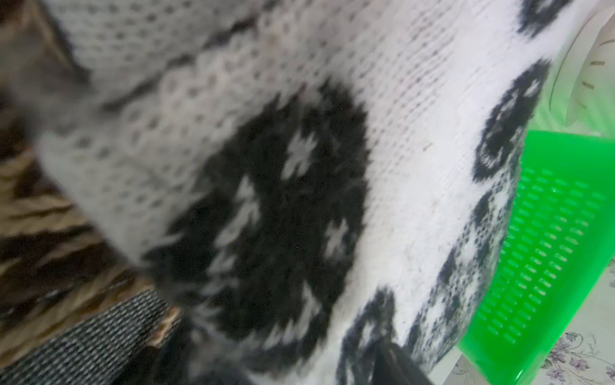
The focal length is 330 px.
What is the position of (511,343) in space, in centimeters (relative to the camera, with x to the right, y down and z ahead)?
(16.3, 11.3, 29.8)

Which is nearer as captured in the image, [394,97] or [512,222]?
[394,97]

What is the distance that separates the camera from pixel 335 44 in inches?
2.52

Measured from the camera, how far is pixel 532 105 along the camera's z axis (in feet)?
0.548

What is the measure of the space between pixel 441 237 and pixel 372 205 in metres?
0.069

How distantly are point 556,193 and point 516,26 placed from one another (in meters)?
0.225

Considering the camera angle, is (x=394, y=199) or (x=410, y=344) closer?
(x=394, y=199)

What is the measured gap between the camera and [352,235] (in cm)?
9.7

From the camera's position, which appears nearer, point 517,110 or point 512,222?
point 517,110

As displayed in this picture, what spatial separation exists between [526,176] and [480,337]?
0.136 meters

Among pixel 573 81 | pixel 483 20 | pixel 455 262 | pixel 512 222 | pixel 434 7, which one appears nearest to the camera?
pixel 434 7

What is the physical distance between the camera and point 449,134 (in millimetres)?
118

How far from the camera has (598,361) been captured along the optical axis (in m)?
0.664

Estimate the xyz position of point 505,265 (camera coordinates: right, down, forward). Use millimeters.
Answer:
(167, 57, 309)

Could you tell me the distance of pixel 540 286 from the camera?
29.4 cm

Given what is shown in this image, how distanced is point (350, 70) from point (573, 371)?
83.4cm

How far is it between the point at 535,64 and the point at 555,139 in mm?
199

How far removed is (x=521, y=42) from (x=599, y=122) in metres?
0.310

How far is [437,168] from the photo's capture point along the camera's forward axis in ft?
0.404

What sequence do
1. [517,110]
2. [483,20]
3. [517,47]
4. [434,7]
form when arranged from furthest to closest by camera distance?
[517,110] > [517,47] > [483,20] > [434,7]

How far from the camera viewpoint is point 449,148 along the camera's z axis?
123 mm

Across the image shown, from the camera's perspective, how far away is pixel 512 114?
0.502ft

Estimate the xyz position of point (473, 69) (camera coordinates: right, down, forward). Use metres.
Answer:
(0.052, -0.037, 0.110)
